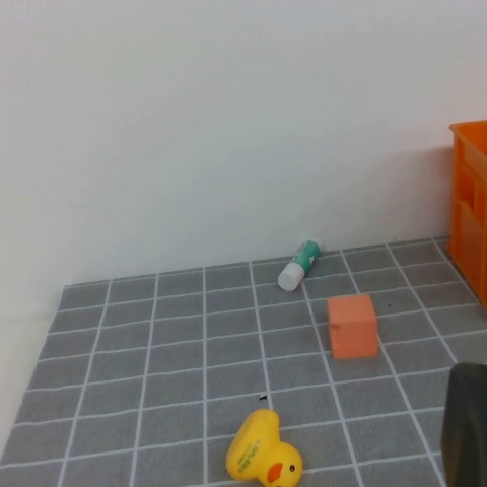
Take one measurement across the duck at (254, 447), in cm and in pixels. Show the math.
Real size ≈ 4.2 cm
Endpoints: (229, 447), (295, 447)
Size in the image = 295 − 229 = 66 px
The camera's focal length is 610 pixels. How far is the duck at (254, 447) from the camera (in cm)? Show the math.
Depth = focal length × real size / size in the image = 610 × 4.2 / 66 = 38.8 cm
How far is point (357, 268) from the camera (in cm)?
63.0
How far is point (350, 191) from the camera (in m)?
0.636
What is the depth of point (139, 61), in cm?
55.6
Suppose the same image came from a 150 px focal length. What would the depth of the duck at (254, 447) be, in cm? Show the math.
Depth = focal length × real size / size in the image = 150 × 4.2 / 66 = 9.5 cm
